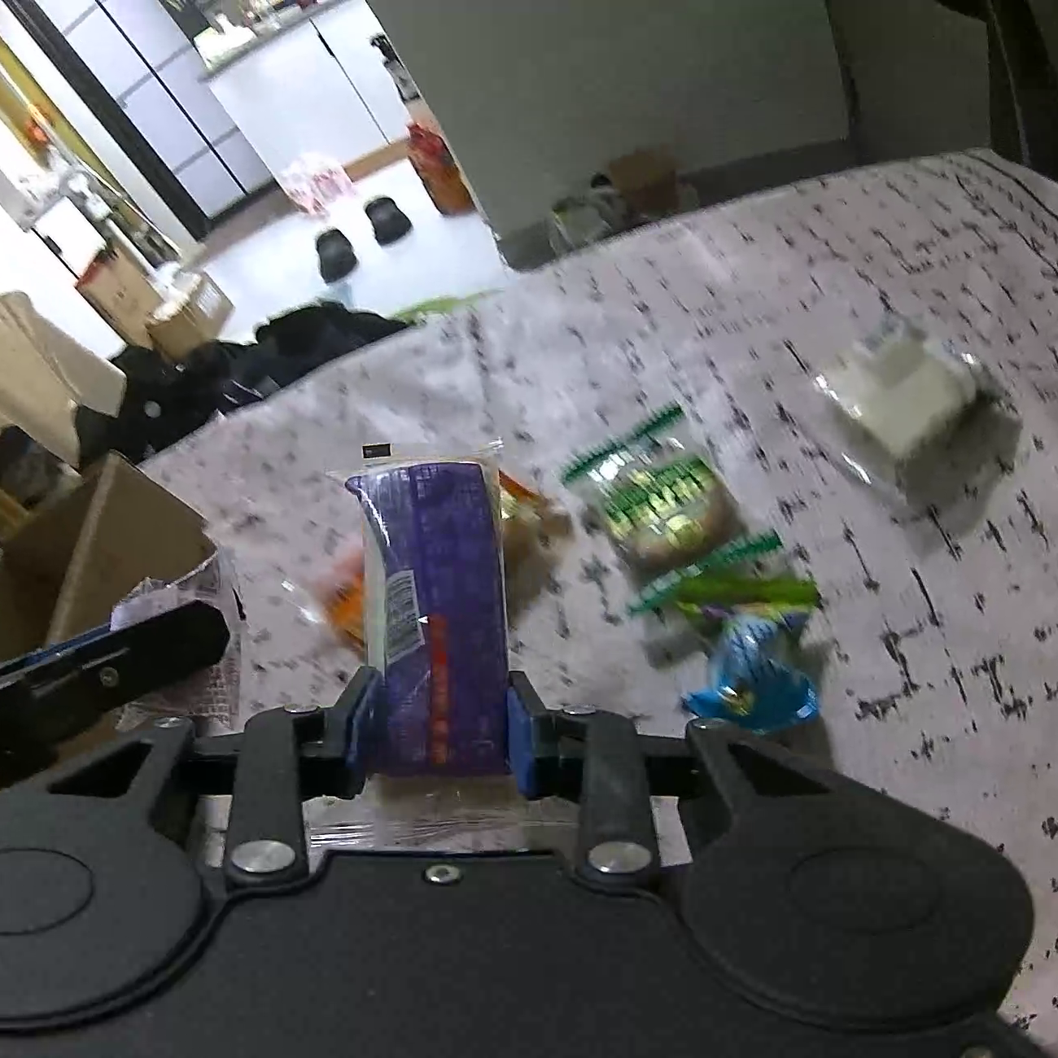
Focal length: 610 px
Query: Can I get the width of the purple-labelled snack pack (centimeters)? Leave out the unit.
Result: 3
